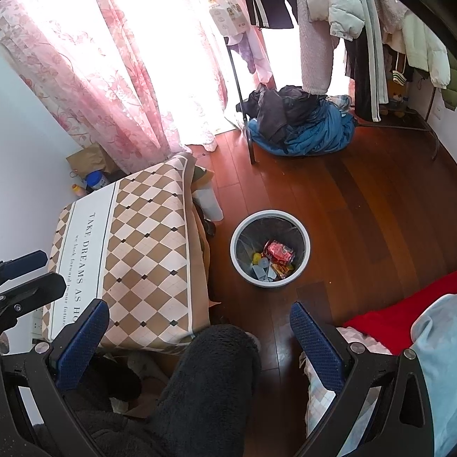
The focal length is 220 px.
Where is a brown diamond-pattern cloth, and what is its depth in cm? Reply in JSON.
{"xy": [154, 294], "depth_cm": 49.4}
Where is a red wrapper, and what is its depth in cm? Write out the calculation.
Position in the image: (275, 251)
Endpoints: (264, 246), (292, 260)
Size in pixels = √((292 - 264)² + (260 - 246)²) = 31 px
True size ≈ 11.0 cm
Distance from the camera = focal length × true size / size in pixels = 220 × 11.0 / 31 = 78.1 cm
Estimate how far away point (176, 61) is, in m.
0.769
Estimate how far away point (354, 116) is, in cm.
79.7
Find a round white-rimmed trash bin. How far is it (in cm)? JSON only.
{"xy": [260, 227], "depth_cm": 71.8}
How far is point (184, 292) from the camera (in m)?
0.484
